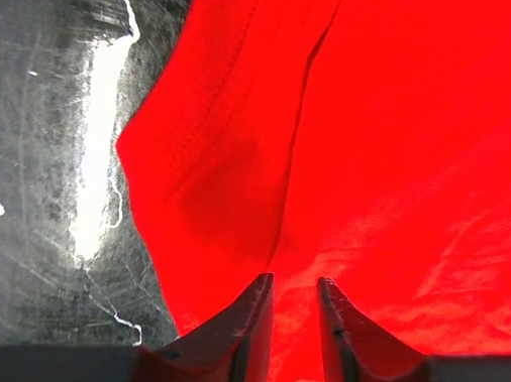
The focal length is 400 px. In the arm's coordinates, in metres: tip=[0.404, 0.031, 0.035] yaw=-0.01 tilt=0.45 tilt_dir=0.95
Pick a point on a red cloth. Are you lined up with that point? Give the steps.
Red cloth: at (412, 147)
Where the gripper would land: (284, 259)
Error right in the picture ≈ 0.051 m
Error up in the picture ≈ 0.047 m
Picture right, in the arm's axes = (cos(yaw), sin(yaw)) = (cos(-0.01), sin(-0.01)) = (1.000, -0.010)
Picture up, in the arm's axes = (-sin(yaw), cos(yaw)) = (0.010, 1.000)
Move = error right * picture right + error up * picture up = 0.051 * (1.000, -0.010) + 0.047 * (0.010, 1.000) = (0.051, 0.046) m
Goal = tip + move = (0.404, 0.031) + (0.051, 0.046) = (0.455, 0.077) m
Distance to move = sqrt(0.051^2 + 0.046^2) = 0.069 m
Lined up (within 0.02 m)? 0.069 >= 0.02, so no
